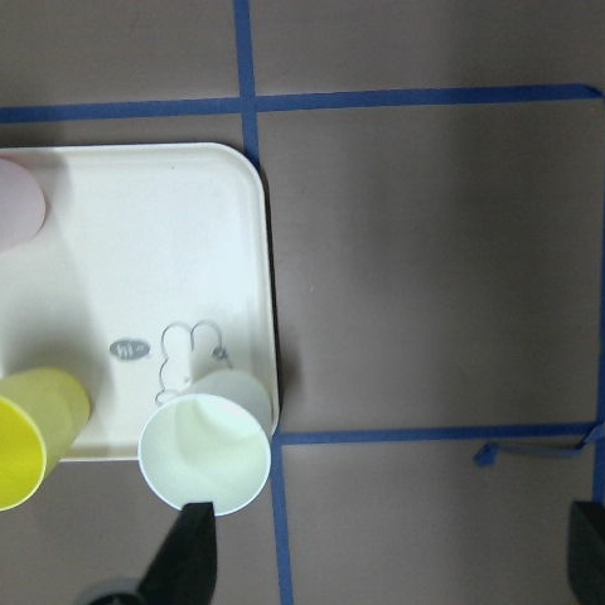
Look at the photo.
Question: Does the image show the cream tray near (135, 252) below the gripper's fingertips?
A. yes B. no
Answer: B

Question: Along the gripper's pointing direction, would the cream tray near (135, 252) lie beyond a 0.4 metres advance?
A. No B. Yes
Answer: A

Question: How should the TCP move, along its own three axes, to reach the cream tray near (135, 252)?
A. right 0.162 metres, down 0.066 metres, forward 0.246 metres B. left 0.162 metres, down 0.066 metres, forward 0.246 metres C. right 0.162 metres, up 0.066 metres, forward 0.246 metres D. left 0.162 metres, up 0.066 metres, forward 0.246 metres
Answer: D

